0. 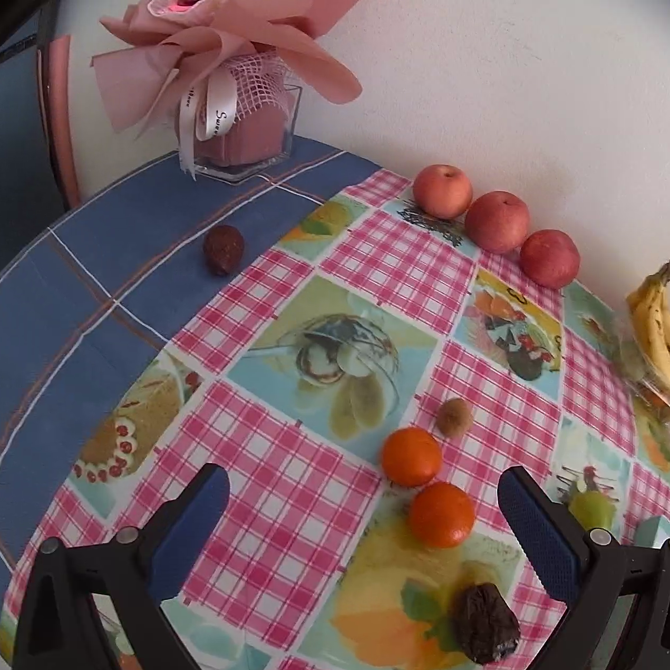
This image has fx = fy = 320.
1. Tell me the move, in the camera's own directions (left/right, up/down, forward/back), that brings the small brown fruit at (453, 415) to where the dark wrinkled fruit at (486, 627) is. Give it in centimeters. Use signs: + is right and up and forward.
(1.2, -11.8, -7.0)
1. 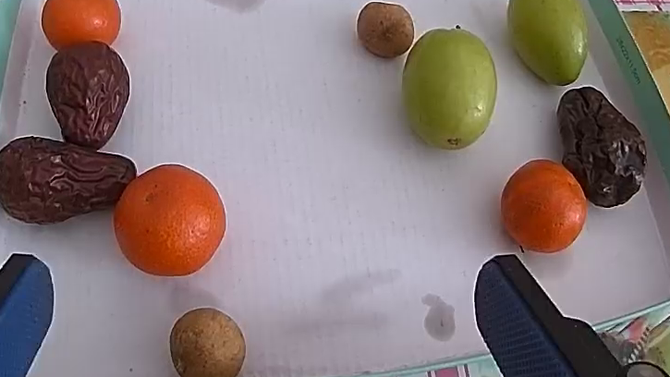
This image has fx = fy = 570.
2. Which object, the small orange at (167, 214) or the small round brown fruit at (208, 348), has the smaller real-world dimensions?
small round brown fruit
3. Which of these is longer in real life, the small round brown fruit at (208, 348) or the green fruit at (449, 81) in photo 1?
green fruit
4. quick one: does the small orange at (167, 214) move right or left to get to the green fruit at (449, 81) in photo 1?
right
